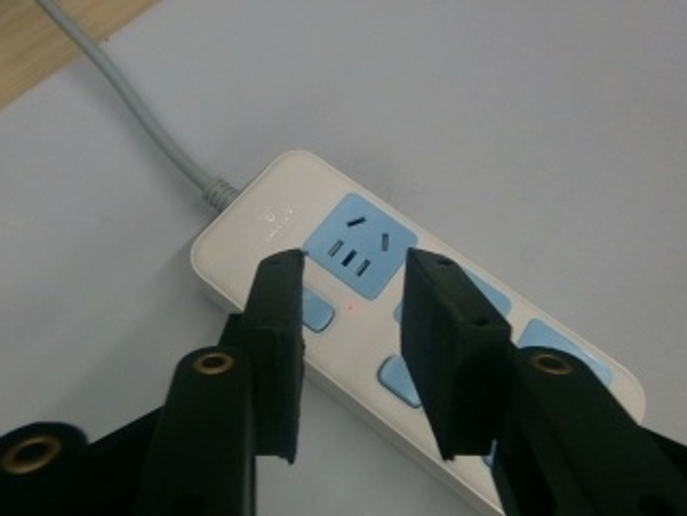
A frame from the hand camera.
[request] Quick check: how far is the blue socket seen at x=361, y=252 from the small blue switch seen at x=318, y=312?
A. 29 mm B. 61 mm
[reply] A
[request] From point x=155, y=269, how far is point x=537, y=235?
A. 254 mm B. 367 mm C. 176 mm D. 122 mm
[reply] C
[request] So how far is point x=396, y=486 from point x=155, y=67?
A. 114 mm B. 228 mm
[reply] B
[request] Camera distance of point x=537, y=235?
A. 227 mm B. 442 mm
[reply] A
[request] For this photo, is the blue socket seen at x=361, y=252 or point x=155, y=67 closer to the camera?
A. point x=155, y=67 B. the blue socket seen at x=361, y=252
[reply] B
